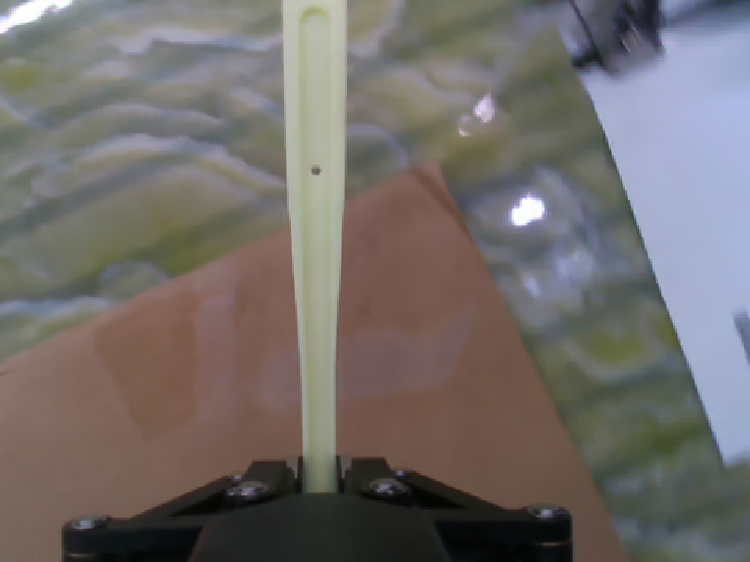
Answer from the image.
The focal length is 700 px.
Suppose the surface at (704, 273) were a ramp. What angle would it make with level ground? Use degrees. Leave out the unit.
0
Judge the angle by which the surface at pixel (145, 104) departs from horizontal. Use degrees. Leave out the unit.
0
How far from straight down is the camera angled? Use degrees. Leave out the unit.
6
